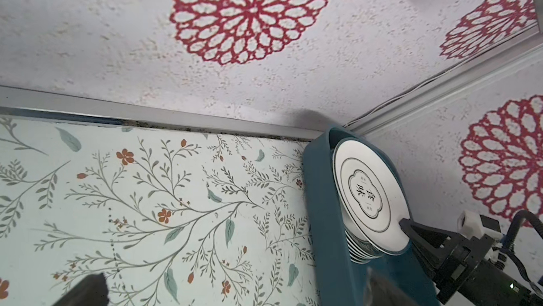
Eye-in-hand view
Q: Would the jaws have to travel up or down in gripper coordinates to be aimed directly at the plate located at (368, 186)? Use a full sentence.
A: In the gripper frame, the vertical direction toward the plate located at (368, 186) is down.
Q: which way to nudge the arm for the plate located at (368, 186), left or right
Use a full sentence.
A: The plate located at (368, 186) is positioned to the gripper's right.
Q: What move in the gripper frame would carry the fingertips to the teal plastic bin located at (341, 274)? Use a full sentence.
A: Measured from the fingertips in the tool frame, the teal plastic bin located at (341, 274) lies 15 cm right, 24 cm down and 18 cm forward.
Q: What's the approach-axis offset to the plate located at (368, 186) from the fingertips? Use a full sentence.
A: Moving straight along its axis, the tool tip reaches the level of the plate located at (368, 186) after 31 cm.
